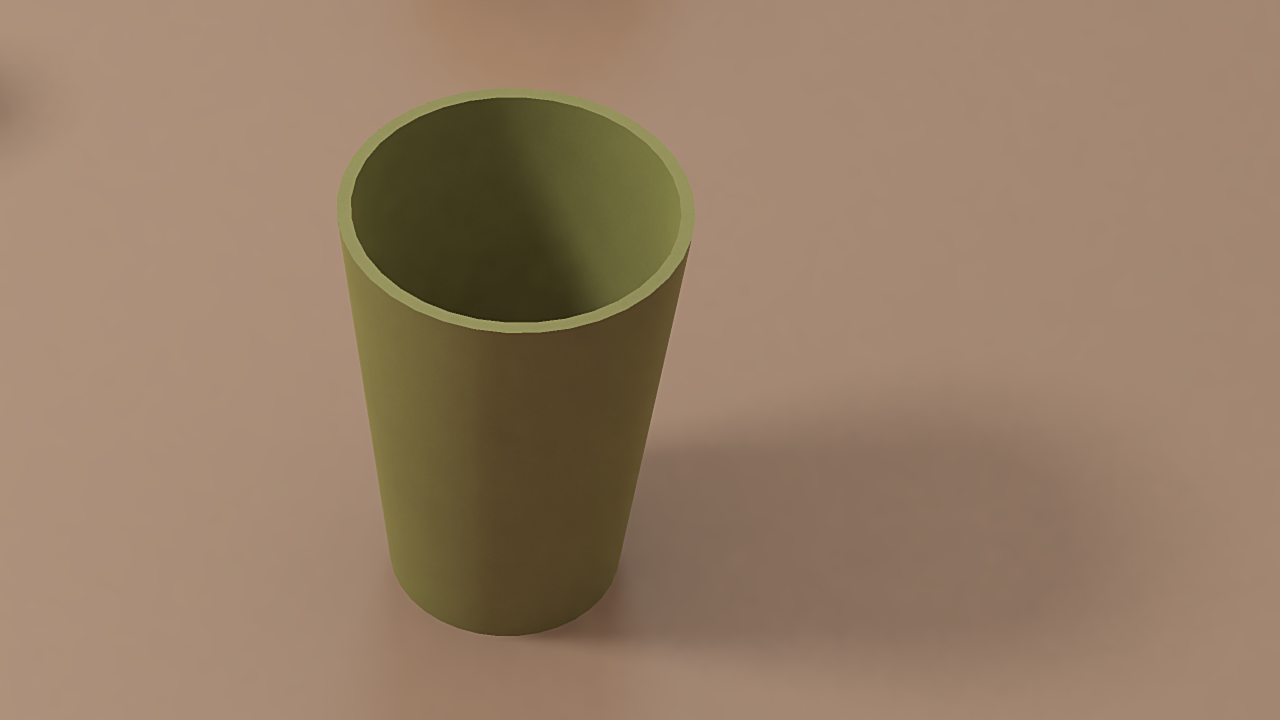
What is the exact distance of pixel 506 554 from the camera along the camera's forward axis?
87.3cm

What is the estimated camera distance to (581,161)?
0.871 m

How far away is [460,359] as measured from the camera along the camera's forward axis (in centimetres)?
82.2

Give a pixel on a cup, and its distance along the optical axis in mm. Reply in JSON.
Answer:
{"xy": [503, 402], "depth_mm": 830}

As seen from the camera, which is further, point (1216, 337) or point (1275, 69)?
point (1275, 69)

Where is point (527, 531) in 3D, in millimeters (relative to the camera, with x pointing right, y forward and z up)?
(-25, 867, -38)

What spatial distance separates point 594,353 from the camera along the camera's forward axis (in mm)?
824

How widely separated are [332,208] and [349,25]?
7.1cm

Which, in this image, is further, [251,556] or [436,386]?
[251,556]

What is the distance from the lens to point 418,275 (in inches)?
34.79

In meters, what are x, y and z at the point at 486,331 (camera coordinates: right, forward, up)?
(-0.032, 0.812, 0.006)

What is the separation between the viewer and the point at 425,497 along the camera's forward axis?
2.840 feet

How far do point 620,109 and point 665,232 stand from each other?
17.6cm

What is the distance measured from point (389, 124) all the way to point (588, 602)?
12.4 cm

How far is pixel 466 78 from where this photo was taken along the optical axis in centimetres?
103.3

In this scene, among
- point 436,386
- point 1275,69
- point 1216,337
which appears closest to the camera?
point 436,386

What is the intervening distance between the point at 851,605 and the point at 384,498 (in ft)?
0.366

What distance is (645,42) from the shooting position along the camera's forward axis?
1046 millimetres
